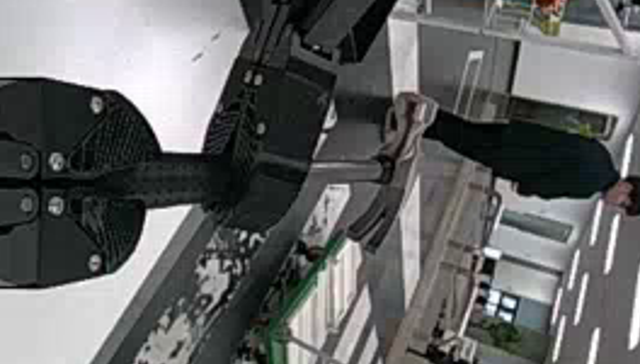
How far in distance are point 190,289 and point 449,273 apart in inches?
238.11

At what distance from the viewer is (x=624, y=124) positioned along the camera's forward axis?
8.575 m

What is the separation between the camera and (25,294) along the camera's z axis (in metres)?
0.450

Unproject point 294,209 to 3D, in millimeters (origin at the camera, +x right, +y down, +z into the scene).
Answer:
(-136, 147, 2795)

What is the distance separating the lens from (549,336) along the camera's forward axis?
10.113 m

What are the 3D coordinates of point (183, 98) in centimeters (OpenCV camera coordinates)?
(-14.9, -9.1, 57.2)

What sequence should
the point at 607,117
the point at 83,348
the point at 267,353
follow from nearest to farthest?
1. the point at 83,348
2. the point at 267,353
3. the point at 607,117

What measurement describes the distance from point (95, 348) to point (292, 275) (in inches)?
98.63

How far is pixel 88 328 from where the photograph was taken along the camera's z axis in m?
0.529

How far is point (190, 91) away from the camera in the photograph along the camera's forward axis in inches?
22.80

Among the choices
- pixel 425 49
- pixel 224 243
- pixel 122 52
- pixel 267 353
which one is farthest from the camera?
pixel 425 49

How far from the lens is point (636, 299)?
682.3 cm

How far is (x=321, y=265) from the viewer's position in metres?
2.811

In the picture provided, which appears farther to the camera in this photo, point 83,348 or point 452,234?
point 452,234

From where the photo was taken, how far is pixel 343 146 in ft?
10.506

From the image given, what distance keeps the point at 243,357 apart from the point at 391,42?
7.118 feet

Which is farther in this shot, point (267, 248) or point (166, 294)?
point (267, 248)

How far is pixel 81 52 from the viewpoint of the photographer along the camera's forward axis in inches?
17.31

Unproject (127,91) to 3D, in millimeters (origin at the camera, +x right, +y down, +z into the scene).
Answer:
(-181, -86, 496)

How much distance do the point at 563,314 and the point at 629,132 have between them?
11.865ft

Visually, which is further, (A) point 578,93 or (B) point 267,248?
(A) point 578,93

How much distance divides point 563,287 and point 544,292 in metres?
0.366

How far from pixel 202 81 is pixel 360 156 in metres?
2.974
